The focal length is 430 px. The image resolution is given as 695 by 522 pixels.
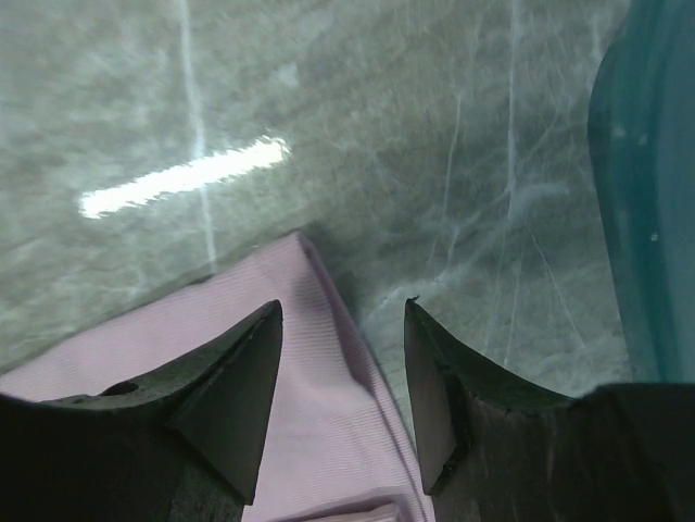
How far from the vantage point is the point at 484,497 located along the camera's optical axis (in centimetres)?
6.3

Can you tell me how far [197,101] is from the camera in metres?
0.155

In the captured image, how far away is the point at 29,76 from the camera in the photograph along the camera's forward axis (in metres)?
0.155

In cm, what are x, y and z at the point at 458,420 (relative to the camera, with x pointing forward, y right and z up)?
(6.8, 1.6, -2.6)

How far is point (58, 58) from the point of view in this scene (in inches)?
5.99

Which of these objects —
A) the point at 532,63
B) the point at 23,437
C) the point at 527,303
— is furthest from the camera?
the point at 527,303

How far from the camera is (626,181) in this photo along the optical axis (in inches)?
6.03

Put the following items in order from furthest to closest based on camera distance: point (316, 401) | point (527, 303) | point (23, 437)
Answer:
1. point (316, 401)
2. point (527, 303)
3. point (23, 437)

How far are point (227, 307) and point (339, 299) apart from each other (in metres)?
0.048

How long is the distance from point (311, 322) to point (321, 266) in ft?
0.085

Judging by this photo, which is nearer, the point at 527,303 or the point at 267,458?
the point at 527,303

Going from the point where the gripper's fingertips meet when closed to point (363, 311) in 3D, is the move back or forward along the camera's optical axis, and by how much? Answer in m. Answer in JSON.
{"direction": "forward", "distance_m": 0.029}

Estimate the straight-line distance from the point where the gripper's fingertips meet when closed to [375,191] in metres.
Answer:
0.047

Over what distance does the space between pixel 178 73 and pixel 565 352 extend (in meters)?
0.188

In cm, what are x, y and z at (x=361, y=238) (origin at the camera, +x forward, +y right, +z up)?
(16.8, 0.2, 0.8)

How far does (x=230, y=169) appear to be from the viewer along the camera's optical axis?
16.2 centimetres

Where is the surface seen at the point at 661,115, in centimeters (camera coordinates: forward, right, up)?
(14.4, 10.4, 4.9)

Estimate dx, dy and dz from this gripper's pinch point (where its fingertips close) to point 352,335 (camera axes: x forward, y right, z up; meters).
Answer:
(0.033, 0.004, -0.014)

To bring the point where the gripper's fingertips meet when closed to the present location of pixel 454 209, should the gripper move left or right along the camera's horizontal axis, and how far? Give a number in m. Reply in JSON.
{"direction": "right", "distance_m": 0.043}

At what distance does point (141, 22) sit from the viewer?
14.7 cm

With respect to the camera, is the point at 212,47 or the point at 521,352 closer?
the point at 212,47

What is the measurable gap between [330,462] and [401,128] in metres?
0.157

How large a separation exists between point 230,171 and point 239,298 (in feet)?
0.173

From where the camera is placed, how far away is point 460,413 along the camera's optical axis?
2.68 inches

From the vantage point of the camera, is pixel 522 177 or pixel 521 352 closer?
pixel 522 177

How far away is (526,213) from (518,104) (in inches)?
1.56

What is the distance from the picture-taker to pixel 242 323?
12.1 centimetres
